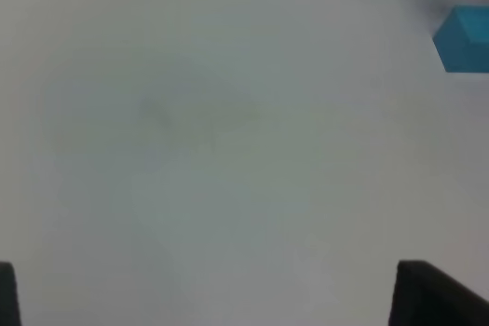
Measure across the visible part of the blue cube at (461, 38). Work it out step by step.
Actual size ~ 5.3 cm
Edges: (461, 6), (461, 72)
Apparent size = 72 - 6 = 66 px
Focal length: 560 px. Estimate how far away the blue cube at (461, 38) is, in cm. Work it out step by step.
Distance from the camera = focal length * actual size / apparent size = 560 * 5.3 / 66 = 45.0 cm
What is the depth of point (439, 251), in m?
0.372
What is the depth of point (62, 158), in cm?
38.4
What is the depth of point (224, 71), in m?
0.448
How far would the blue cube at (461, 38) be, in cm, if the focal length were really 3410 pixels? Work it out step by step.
Distance from the camera = focal length * actual size / apparent size = 3410 * 5.3 / 66 = 273.8 cm
